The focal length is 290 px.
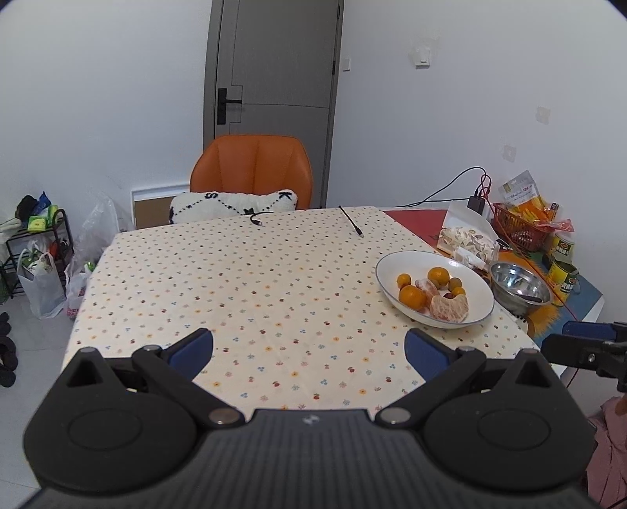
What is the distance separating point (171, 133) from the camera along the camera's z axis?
1.510m

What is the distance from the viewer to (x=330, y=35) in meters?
1.547

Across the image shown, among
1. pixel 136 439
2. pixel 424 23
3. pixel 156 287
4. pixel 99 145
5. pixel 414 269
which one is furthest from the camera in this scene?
pixel 99 145

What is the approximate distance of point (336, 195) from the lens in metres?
2.005

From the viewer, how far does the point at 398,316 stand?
417 mm

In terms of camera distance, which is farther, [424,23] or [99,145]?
[99,145]

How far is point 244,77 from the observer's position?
1506 millimetres

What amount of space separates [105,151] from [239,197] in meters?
1.136

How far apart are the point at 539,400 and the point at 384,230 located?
66.7 cm

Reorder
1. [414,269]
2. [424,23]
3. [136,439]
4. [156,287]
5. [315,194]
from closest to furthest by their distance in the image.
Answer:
[136,439]
[156,287]
[414,269]
[424,23]
[315,194]

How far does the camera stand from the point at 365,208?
2.706ft

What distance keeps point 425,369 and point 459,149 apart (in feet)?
3.836

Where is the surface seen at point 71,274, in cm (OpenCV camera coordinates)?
(-145.4, 8.0, 133.6)

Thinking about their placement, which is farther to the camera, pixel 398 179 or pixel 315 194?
pixel 315 194

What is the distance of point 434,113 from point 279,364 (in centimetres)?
122.7

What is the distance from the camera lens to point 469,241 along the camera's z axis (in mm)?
572

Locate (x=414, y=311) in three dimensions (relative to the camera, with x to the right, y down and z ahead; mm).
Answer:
(138, 67, 371)

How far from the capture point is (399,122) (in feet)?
4.274

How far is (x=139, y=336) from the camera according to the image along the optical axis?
0.332m

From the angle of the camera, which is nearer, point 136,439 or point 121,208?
point 136,439

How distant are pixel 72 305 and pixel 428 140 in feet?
6.586

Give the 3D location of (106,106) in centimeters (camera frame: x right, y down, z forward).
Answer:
(-121.5, -92.1, 123.0)

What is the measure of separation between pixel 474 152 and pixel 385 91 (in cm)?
66.8
